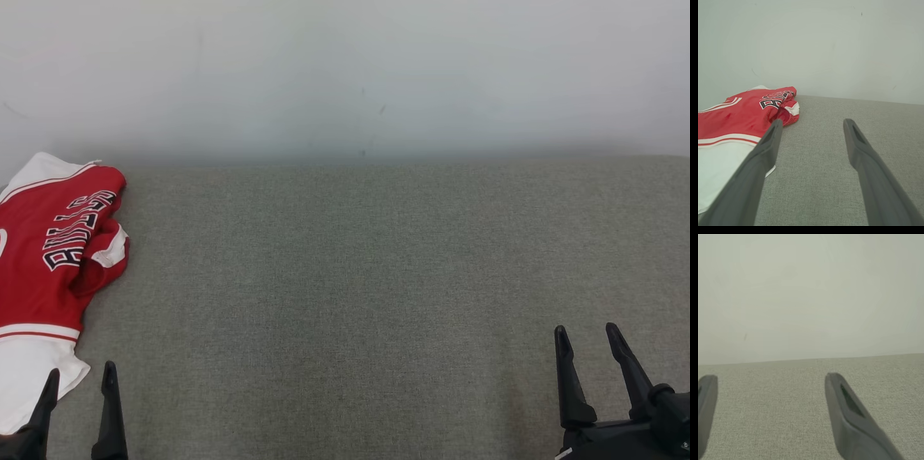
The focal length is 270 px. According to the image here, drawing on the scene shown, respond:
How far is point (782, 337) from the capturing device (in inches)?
25.30

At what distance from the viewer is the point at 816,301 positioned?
0.617 meters

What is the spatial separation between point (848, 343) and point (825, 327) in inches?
2.69

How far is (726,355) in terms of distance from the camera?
65.3 cm

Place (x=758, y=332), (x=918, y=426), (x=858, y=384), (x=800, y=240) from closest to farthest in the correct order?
1. (x=918, y=426)
2. (x=858, y=384)
3. (x=800, y=240)
4. (x=758, y=332)

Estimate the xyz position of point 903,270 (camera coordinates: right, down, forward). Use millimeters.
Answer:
(194, -159, 602)

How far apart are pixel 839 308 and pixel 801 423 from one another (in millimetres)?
369

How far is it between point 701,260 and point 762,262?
13.5cm

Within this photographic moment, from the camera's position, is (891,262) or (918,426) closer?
(918,426)

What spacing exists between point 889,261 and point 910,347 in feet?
0.670

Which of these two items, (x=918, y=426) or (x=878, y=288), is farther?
(x=878, y=288)

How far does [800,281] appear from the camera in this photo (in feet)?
1.974

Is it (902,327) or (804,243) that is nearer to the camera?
(804,243)

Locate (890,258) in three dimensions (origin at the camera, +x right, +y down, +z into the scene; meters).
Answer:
(0.165, -0.183, 0.593)

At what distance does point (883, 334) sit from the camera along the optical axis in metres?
0.647

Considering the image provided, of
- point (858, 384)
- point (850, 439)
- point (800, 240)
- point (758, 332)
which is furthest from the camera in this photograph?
point (758, 332)

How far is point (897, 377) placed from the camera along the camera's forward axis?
41.5 centimetres

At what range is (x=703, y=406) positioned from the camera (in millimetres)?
89

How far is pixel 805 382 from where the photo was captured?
40.5 cm

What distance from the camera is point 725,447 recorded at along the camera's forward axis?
10.74 inches

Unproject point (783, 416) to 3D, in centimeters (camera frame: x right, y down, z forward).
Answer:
(-3.4, 8.6, 32.1)

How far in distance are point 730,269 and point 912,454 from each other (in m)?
0.509
